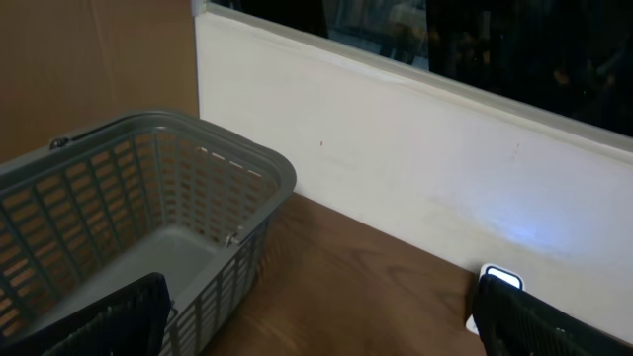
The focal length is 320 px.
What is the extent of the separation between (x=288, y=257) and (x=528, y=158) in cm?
49.2

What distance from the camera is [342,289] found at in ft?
2.096

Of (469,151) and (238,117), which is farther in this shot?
(238,117)

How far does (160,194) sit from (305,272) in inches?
12.47

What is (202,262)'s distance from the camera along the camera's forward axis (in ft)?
2.011

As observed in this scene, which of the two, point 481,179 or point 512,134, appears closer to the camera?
point 512,134

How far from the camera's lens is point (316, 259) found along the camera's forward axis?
2.243 feet

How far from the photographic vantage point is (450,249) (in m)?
0.730

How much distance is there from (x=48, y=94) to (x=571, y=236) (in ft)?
3.000

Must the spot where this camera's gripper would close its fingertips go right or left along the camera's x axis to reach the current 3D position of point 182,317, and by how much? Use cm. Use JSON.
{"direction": "left", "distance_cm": 13.2}

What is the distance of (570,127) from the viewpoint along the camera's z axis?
1.745ft

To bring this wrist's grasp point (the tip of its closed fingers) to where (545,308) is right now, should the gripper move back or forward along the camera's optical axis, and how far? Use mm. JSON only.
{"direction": "back", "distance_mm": 26}

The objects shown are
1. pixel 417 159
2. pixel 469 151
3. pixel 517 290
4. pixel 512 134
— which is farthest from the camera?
pixel 417 159

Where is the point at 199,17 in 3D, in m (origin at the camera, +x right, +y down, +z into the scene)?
(-0.252, -0.339, 0.670)

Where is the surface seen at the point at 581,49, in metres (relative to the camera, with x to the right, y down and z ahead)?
(0.402, -0.198, 0.487)

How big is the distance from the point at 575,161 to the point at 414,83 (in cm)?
29.9

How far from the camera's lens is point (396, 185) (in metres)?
0.700

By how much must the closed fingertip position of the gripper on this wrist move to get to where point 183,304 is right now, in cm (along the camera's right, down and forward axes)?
(-12.3, 8.1, 19.7)

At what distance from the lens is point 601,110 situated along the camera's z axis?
0.518 m

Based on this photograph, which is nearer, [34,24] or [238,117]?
[34,24]

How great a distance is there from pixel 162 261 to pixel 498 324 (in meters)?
0.629

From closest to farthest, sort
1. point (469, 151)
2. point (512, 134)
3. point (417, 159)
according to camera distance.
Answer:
point (512, 134) < point (469, 151) < point (417, 159)

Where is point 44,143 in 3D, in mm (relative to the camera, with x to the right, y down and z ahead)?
(-422, -53, 487)

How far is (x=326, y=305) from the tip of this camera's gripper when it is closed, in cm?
55.0

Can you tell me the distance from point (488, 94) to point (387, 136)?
19.4cm

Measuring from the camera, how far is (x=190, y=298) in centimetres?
29.8

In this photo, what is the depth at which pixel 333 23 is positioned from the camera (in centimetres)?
61.4
